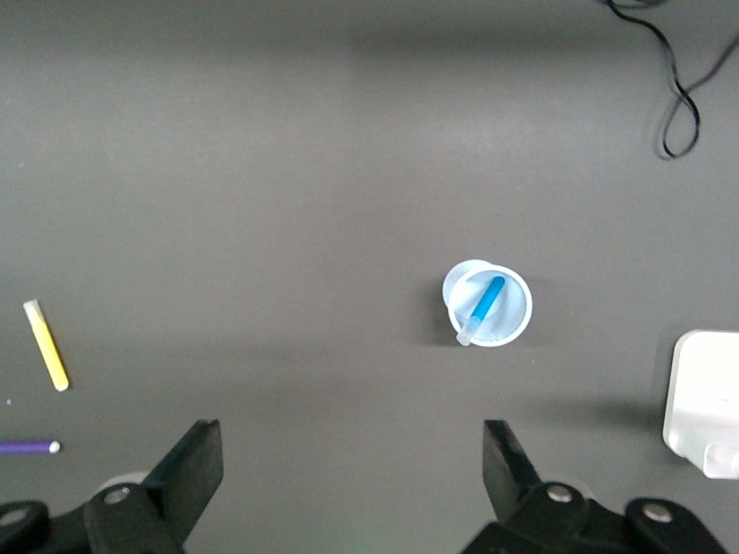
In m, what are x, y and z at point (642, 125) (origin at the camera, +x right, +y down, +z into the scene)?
(0.328, -0.187, 0.537)

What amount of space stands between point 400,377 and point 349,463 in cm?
14.8

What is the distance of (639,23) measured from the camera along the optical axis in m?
0.520

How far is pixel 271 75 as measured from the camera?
555mm

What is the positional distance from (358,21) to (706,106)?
0.430 meters

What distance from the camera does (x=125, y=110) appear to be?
0.572 m

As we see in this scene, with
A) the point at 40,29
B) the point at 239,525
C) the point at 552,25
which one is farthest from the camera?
the point at 239,525

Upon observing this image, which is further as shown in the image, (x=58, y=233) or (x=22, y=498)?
(x=22, y=498)

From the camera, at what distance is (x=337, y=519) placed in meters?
0.648

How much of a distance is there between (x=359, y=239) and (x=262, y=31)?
283 mm

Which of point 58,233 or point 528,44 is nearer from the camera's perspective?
point 528,44

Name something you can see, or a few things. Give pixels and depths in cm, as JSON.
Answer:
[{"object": "marker", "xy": [483, 307], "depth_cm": 51.7}, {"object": "cup", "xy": [514, 326], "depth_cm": 50.0}]

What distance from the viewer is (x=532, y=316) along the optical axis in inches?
22.95

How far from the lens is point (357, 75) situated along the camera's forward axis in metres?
0.549

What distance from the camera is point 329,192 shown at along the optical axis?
0.573m

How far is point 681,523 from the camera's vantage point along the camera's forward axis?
0.091 meters

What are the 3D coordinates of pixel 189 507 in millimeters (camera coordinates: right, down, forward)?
(-53, 66, 128)

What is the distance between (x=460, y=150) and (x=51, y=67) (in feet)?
1.752
